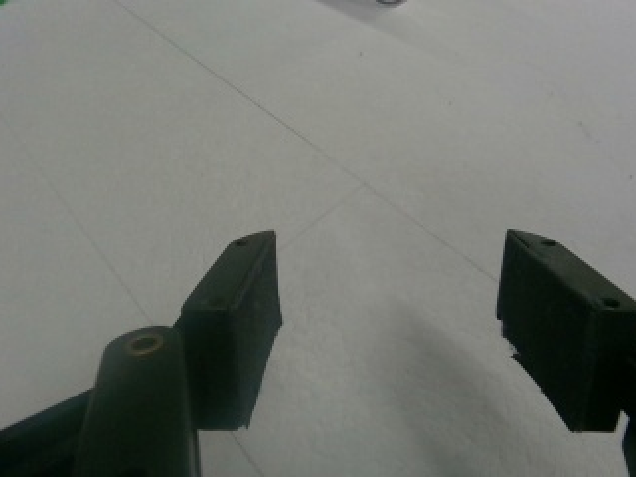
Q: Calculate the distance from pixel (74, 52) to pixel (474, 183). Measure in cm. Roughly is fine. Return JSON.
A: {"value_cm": 23}
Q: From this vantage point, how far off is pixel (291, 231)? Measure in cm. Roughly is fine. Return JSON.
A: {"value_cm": 17}
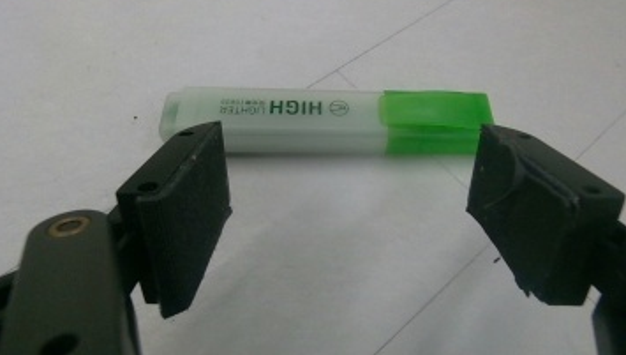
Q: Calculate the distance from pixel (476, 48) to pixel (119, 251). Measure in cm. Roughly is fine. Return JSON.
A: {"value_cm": 17}
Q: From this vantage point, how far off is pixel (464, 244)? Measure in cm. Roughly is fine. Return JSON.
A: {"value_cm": 13}
